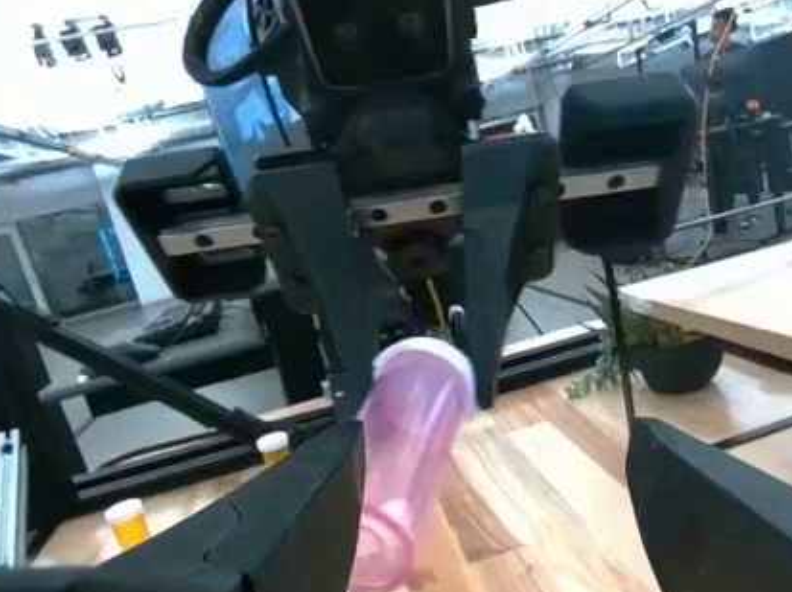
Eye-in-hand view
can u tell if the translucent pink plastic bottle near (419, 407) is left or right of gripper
Measured against the claw, the translucent pink plastic bottle near (419, 407) lies left.
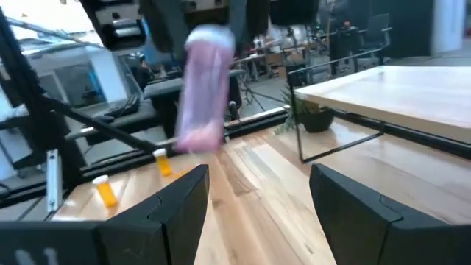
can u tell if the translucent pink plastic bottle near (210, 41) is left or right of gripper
Measured against the claw, the translucent pink plastic bottle near (210, 41) lies left.
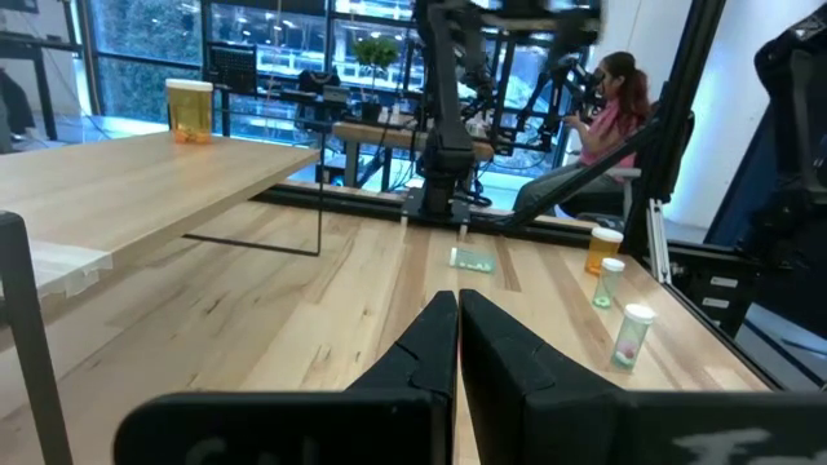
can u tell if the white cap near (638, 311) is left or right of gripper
Measured against the claw, the white cap near (638, 311) lies right.
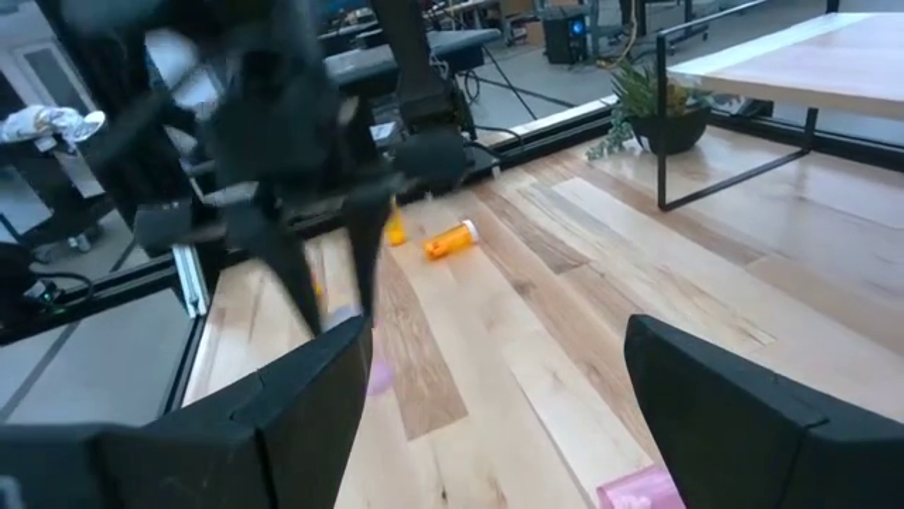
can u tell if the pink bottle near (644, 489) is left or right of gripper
Measured against the claw, the pink bottle near (644, 489) lies right.
